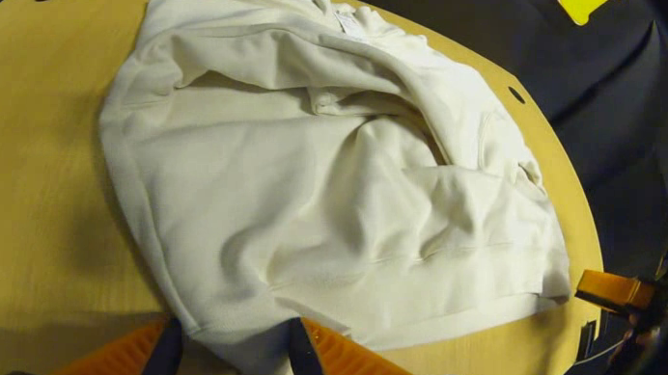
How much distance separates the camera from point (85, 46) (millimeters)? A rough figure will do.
Roughly 186 millimetres
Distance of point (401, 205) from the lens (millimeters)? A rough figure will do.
Roughly 208 millimetres
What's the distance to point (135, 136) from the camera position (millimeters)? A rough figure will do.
Roughly 155 millimetres
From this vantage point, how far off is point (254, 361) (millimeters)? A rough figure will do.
Roughly 122 millimetres
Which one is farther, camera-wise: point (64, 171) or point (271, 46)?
Point (271, 46)
